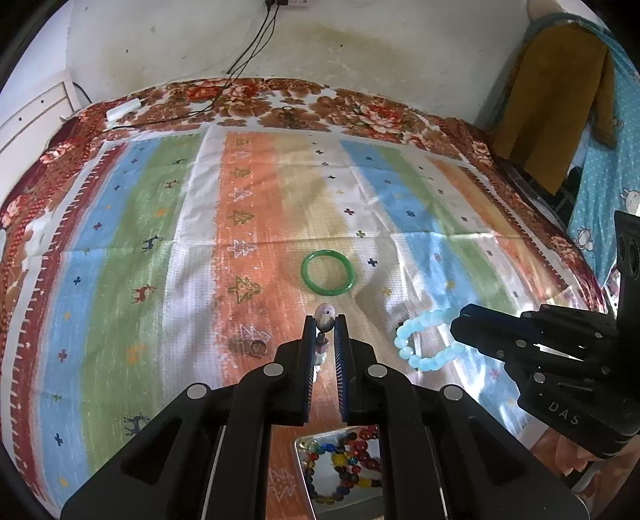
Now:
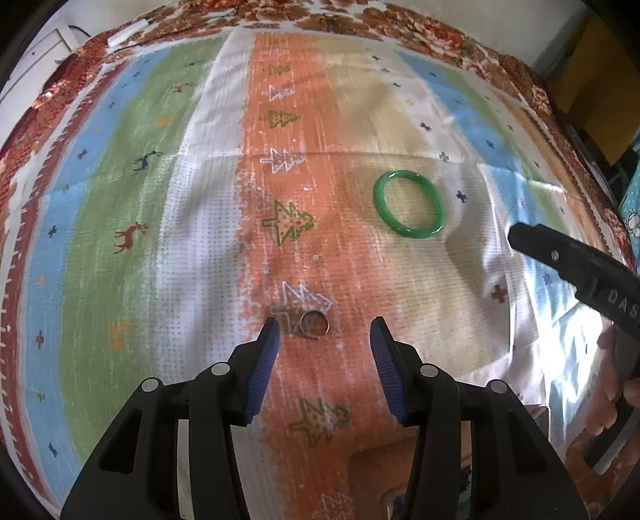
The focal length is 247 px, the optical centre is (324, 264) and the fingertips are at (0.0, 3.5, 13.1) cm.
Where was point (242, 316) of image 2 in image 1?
[215, 343]
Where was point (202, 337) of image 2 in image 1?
[191, 354]
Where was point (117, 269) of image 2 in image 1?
[133, 312]
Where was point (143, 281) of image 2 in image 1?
[153, 321]
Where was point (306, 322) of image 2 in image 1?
[254, 347]
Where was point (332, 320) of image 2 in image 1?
[270, 347]
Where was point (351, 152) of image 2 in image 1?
[288, 240]
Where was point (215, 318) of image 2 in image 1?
[199, 344]
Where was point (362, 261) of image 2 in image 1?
[291, 312]
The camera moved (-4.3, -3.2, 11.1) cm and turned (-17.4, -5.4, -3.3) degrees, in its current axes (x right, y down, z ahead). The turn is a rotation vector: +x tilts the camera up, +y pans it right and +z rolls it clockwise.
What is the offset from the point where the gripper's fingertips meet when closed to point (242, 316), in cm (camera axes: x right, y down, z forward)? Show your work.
In image 1: (215, 343)
Lens distortion: too large to triangulate
Depth: about 15.8 cm
Right of the camera: about -5.5 cm
Down from the camera: about 3.5 cm
From the fingertips = (right, down, depth) - fingertips = (-5.5, 3.5, 15.8) - (0.0, 3.5, 13.1) = (-5.5, 0.0, 2.7) cm
Would closing now pinch that exact spot? no
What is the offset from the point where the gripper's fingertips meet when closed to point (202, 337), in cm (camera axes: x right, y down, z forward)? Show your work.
In image 1: (191, 354)
Lens distortion: too large to triangulate
Depth: about 14.6 cm
Right of the camera: about -8.2 cm
Down from the camera: about 4.9 cm
From the fingertips = (right, down, depth) - fingertips = (-8.2, 4.9, 14.6) - (0.0, 3.5, 13.1) = (-8.2, 1.4, 1.5) cm
Would closing now pinch that exact spot? no
